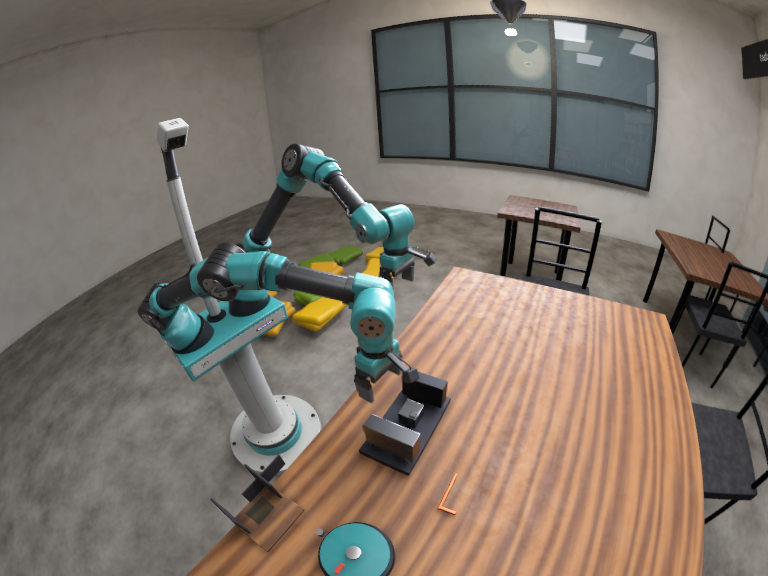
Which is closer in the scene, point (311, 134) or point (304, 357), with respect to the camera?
point (304, 357)

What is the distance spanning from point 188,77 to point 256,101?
67.20 inches

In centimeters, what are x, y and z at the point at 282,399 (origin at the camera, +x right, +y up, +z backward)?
(-61.4, -67.4, -173.6)

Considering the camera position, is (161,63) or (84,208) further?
(161,63)

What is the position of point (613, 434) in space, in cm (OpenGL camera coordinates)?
(63.6, -40.6, -63.3)

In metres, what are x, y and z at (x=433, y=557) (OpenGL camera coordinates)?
(0.101, -0.548, -0.462)

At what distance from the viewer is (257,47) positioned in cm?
490.4

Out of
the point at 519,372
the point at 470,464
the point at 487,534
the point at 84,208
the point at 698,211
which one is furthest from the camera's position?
the point at 84,208

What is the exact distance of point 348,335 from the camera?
231.3cm

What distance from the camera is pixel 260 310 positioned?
1174 mm

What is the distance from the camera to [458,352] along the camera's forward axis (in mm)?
1002

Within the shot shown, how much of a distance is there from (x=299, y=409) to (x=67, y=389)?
2422 mm

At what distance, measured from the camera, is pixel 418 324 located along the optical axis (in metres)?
1.149

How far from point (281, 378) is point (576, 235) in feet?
13.388

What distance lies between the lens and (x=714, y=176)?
2.355 metres

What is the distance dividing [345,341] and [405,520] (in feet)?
5.728

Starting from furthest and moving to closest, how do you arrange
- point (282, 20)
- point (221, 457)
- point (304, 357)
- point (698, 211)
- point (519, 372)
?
point (282, 20), point (698, 211), point (304, 357), point (221, 457), point (519, 372)

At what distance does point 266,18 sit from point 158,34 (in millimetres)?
2140

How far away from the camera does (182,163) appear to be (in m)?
4.499

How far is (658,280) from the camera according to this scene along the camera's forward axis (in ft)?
8.607

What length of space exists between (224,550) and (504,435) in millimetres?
745

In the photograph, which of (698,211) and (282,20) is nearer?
(698,211)

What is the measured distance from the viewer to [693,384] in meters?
1.402
